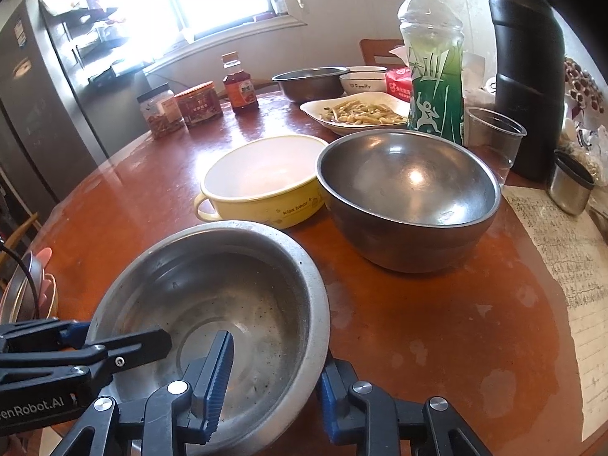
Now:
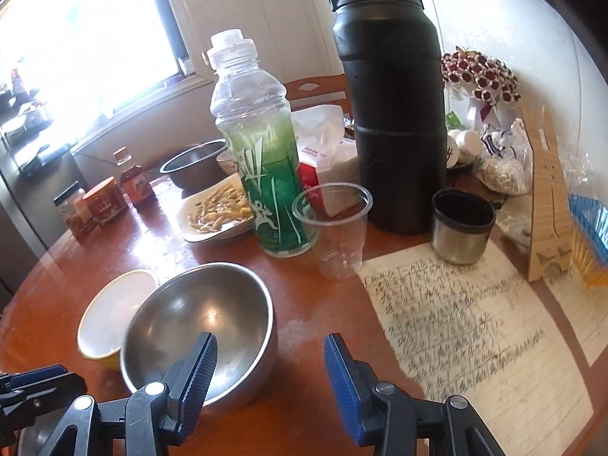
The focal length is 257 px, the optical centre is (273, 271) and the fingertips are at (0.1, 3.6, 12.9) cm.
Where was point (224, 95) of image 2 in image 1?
[415, 7]
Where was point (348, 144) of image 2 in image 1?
[483, 92]
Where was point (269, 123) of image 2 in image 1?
[453, 42]
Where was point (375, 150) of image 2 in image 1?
[516, 98]
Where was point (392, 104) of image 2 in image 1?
[532, 69]
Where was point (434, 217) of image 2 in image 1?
[555, 166]
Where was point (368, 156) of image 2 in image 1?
[505, 102]
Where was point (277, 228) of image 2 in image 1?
[439, 132]
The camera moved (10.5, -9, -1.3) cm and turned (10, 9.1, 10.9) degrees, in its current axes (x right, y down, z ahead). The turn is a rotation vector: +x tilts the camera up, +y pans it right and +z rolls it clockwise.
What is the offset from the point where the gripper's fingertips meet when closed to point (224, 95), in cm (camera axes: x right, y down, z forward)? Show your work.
Same point in image 1: (415, 7)
Lens distortion: too large to triangulate
Estimated depth ≈ 17.1 cm
Right of the camera ≈ -4.0 cm
Down from the camera ≈ -14.4 cm
Offset = (right, down, depth) - fingertips = (-4.0, -14.4, 17.1) - (0.1, 3.6, 12.9) = (-4.1, -18.0, 4.2) cm
Would the fingertips close on that exact spot? no
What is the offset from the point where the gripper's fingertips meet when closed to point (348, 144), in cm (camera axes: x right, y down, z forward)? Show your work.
Same point in image 1: (483, 92)
Lens distortion: too large to triangulate
Estimated depth ≈ 28.0 cm
Right of the camera ≈ 9.3 cm
Down from the camera ≈ -15.8 cm
Offset = (right, down, depth) - fingertips = (9.3, -15.8, 28.0) - (0.1, 3.6, 12.9) = (9.2, -19.4, 15.1) cm
Would the fingertips close on that exact spot? no
